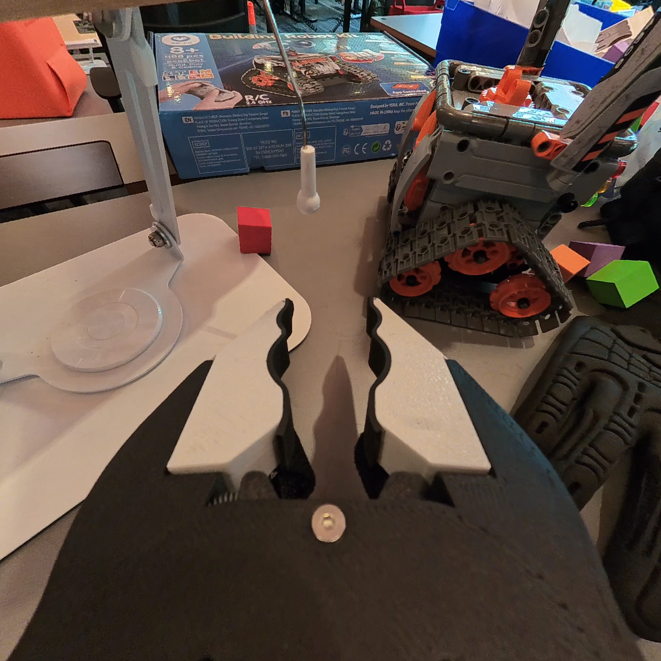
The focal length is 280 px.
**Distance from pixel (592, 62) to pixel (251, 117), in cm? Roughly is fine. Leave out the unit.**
31

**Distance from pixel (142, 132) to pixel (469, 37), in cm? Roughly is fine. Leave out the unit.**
44

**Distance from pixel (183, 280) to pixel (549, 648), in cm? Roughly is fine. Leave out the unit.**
24

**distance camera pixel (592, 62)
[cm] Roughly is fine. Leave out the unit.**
25

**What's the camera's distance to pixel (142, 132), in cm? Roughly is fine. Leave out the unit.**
13

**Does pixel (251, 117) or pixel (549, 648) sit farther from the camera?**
pixel (251, 117)

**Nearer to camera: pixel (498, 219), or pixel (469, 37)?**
pixel (498, 219)

